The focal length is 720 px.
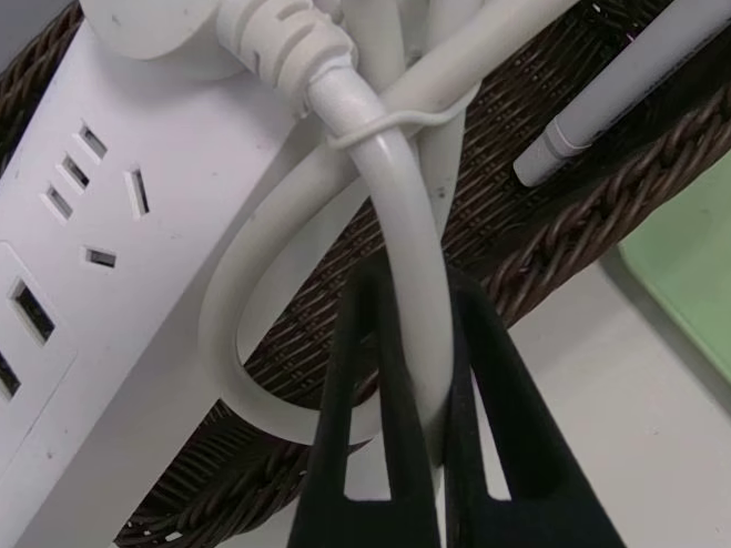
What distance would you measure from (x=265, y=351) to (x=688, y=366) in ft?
0.598

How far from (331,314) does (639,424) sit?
0.457 ft

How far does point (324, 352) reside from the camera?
324mm

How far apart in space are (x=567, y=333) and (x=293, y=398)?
12.5cm

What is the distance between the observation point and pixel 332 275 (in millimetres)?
328

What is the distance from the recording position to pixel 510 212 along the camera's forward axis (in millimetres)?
308

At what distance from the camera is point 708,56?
0.228m

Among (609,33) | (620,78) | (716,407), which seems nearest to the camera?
(620,78)

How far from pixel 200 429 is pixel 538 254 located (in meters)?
0.163

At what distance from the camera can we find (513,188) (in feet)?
1.015

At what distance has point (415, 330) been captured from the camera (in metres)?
0.126

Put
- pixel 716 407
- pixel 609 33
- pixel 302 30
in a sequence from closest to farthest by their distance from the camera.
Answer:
pixel 302 30
pixel 716 407
pixel 609 33

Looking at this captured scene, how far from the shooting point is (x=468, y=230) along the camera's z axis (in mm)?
313

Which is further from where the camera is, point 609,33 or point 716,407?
point 609,33

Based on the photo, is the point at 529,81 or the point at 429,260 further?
the point at 529,81

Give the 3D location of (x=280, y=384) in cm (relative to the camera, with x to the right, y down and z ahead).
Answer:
(-3.9, 5.1, 32.7)

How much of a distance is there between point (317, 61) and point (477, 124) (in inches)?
8.45

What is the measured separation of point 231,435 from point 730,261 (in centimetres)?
21.5

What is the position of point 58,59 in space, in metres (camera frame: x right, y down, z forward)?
(-0.120, -0.084, 0.281)

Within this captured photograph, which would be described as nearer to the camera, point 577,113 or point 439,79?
point 439,79

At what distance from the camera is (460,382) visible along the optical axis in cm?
12.8

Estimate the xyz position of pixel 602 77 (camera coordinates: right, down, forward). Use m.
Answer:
(0.081, -0.067, 0.248)

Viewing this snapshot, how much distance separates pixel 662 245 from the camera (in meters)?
0.294
